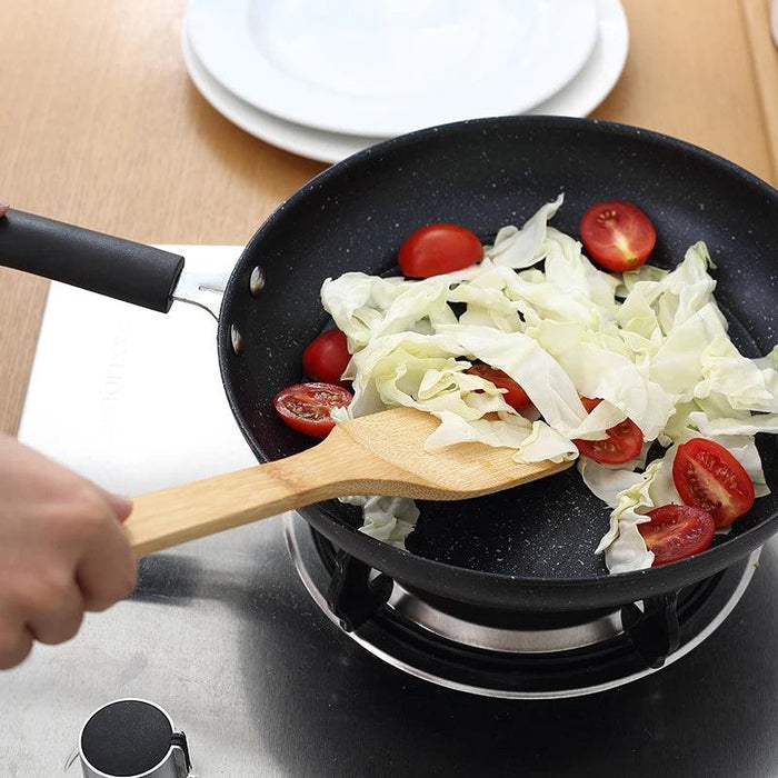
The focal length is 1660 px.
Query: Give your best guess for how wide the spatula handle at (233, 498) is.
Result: 21 mm.
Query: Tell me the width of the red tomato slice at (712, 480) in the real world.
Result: 32 mm.
